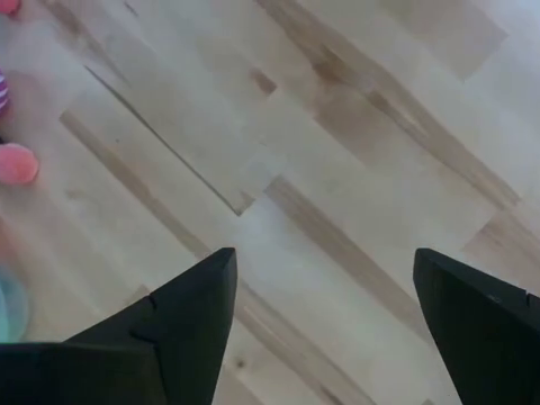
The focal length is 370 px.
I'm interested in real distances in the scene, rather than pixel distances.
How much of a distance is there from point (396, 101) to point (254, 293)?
0.170m

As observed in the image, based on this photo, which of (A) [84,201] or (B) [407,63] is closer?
(B) [407,63]

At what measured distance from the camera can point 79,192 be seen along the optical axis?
0.292 metres

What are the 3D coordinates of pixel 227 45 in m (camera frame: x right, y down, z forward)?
(-0.030, -0.115, 0.270)

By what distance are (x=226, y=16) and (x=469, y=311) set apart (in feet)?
0.862

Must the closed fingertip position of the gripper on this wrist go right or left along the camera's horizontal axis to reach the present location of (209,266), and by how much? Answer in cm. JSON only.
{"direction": "left", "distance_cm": 3.5}

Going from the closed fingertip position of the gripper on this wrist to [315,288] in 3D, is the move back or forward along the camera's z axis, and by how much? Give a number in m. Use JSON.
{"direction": "forward", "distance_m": 0.153}

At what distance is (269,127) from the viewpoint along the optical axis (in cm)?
26.6

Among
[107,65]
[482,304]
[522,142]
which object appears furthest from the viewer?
[107,65]

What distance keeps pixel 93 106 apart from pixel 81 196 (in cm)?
6.9

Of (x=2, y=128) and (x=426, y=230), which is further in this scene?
(x=2, y=128)

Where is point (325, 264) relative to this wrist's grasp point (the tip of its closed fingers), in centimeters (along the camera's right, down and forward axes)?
(2.0, 2.6, 15.1)

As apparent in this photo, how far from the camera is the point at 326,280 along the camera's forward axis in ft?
0.850

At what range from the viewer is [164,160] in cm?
28.0

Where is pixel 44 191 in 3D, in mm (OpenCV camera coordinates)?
(-173, -8, 297)

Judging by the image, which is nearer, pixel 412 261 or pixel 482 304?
pixel 482 304

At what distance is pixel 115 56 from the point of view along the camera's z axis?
28.6 cm

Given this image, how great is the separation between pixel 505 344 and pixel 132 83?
0.945 ft

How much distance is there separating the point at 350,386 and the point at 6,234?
28.8 cm

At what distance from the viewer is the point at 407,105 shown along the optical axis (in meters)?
0.249

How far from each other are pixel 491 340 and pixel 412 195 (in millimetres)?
190

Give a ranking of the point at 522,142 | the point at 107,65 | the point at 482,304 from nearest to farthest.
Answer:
the point at 482,304, the point at 522,142, the point at 107,65

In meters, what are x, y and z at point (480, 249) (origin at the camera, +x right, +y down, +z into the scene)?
(0.146, 0.032, 0.241)

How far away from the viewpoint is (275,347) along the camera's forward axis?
10.48 inches

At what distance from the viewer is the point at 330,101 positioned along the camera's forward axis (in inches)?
10.16

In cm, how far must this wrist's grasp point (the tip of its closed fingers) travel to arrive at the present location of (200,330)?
4.7

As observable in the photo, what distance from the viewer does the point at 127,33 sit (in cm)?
28.4
